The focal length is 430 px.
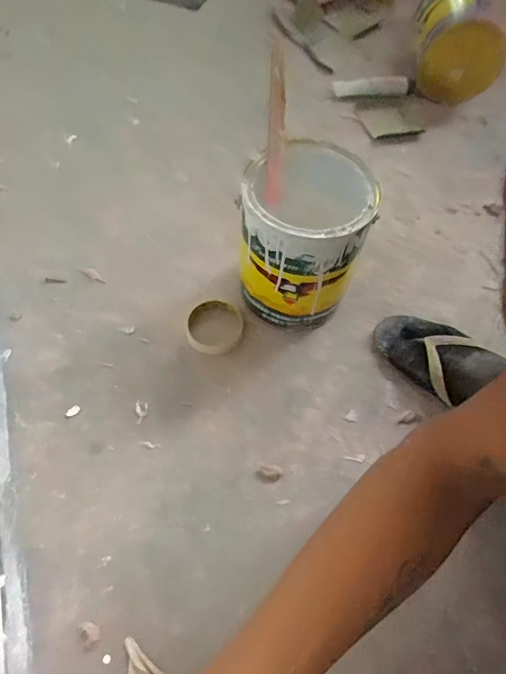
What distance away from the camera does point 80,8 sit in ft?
4.170

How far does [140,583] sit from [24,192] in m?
0.662

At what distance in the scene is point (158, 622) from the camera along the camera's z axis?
0.462 meters

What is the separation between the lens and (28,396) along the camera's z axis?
579 millimetres

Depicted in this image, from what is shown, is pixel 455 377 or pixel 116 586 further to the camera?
pixel 455 377

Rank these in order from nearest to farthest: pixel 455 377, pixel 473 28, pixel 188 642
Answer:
pixel 188 642 → pixel 455 377 → pixel 473 28

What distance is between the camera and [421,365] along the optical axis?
60.5 cm

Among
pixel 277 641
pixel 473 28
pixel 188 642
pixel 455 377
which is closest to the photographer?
pixel 277 641

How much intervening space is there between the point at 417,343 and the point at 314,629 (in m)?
0.422

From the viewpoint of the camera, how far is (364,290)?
0.698 meters

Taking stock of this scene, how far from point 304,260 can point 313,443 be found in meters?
0.238

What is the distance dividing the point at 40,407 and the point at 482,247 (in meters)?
0.749

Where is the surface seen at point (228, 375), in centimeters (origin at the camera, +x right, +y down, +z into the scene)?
(-3.4, 5.4, 60.5)

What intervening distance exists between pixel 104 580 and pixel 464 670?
393mm

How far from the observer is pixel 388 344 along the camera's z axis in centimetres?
63.3

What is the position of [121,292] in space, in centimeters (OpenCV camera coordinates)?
(-20.4, -6.9, 67.0)

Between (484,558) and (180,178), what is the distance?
30.21 inches

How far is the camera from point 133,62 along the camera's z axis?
4.378 feet

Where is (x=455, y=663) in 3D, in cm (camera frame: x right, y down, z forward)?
(21.2, 34.3, 45.4)

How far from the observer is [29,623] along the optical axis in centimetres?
45.2

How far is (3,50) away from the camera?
97.3 cm

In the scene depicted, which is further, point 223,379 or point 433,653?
point 223,379

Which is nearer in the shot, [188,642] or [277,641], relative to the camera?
[277,641]
